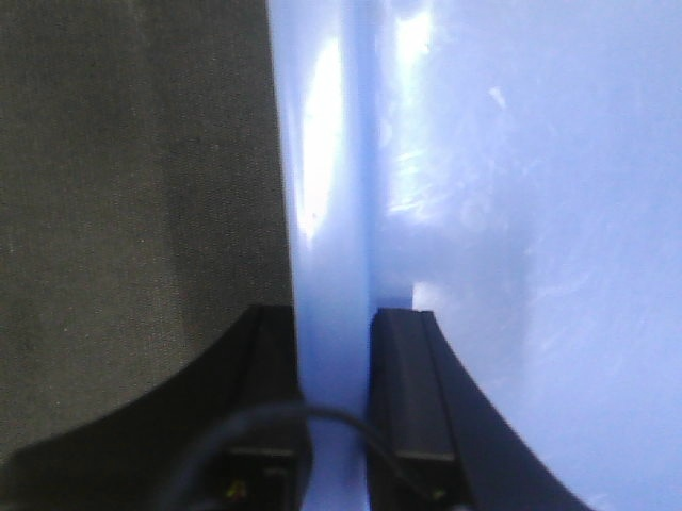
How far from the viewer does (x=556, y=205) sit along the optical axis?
0.135m

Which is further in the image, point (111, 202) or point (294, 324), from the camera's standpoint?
point (111, 202)

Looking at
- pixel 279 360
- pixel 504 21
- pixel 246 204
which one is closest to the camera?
pixel 279 360

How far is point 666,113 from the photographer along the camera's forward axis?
0.419 ft

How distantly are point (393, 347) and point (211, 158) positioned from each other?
0.168 metres

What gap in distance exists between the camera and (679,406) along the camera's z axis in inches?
6.60

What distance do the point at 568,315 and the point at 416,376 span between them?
75 mm

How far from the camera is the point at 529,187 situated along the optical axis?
0.135 metres

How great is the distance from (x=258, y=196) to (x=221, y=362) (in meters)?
0.138

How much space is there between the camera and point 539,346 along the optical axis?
0.145 meters

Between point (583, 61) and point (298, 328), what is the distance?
0.094 meters

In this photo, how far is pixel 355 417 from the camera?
9.5cm

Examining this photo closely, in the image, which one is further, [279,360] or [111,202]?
[111,202]

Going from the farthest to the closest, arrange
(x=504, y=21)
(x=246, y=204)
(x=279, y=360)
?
(x=246, y=204), (x=504, y=21), (x=279, y=360)

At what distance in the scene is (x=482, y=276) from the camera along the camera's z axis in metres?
0.142

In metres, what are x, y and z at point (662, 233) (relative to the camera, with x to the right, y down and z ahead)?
(0.085, 0.000, 0.135)

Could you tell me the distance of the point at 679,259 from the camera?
0.158 meters

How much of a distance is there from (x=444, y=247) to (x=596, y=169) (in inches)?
1.65

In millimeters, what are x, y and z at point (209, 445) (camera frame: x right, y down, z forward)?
(-15, 27, 66)

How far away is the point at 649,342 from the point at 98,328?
0.234 metres

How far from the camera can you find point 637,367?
0.469ft

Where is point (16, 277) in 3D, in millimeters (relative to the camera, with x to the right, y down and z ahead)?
(-151, 22, 256)

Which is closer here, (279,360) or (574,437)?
(279,360)
